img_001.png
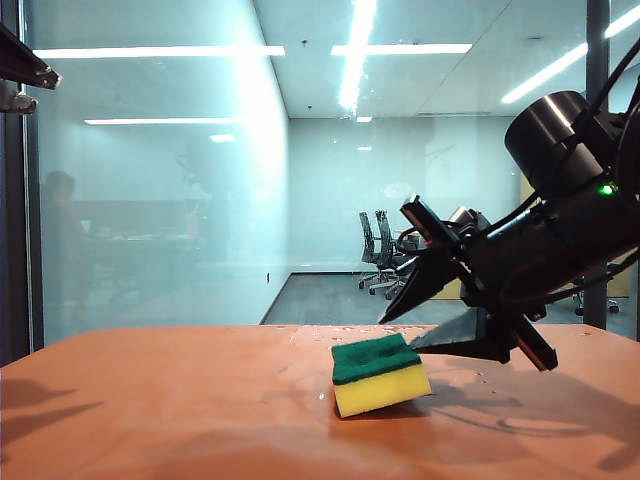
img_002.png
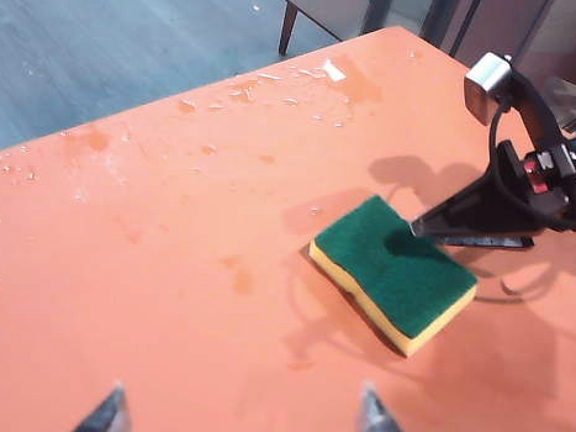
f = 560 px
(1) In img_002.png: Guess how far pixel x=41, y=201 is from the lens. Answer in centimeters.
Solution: The depth is 41.8 cm.
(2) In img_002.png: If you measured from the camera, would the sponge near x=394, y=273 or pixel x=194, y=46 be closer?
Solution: The closer one is the sponge near x=394, y=273.
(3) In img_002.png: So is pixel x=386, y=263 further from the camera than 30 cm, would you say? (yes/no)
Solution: yes
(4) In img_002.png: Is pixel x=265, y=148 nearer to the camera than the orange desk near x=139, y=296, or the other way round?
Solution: The orange desk near x=139, y=296, it seems.
